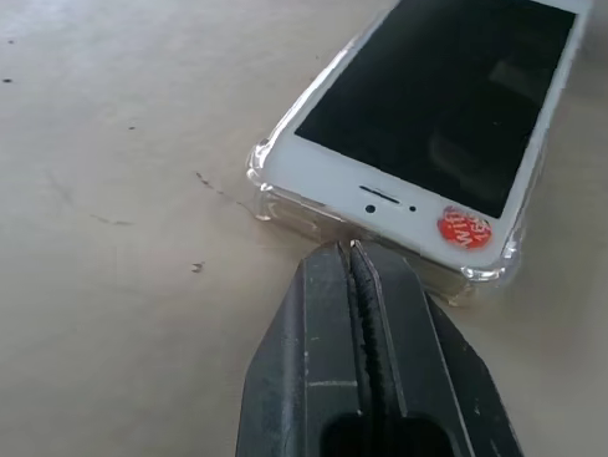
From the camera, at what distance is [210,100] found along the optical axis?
0.132 meters

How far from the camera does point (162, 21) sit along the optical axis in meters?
0.153

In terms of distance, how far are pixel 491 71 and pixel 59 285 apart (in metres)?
0.120

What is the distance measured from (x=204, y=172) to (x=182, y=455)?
0.064m

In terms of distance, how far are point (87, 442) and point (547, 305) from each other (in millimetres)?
92

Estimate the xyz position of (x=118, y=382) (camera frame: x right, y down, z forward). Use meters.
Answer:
(-0.033, 0.027, 0.086)

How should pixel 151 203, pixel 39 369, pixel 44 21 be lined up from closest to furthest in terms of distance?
pixel 39 369 → pixel 151 203 → pixel 44 21

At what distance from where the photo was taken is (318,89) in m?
0.127

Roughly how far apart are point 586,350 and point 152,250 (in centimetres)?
9.1

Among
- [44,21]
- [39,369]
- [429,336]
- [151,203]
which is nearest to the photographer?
[429,336]

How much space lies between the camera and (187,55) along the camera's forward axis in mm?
143

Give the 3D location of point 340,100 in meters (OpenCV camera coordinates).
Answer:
(0.009, -0.032, 0.124)

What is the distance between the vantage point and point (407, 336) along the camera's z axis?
0.215ft

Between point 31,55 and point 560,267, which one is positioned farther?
point 31,55

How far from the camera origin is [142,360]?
89 millimetres

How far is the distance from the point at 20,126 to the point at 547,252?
130 mm

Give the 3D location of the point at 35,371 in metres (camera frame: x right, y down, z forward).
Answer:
(-0.048, 0.026, 0.086)

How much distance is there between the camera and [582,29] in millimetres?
142

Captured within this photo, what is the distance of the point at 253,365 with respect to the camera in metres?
0.073

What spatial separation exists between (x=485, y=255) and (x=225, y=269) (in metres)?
0.053

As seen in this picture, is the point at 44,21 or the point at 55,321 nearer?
the point at 55,321

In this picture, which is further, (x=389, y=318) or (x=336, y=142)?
(x=336, y=142)

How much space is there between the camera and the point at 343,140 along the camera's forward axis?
0.115 metres
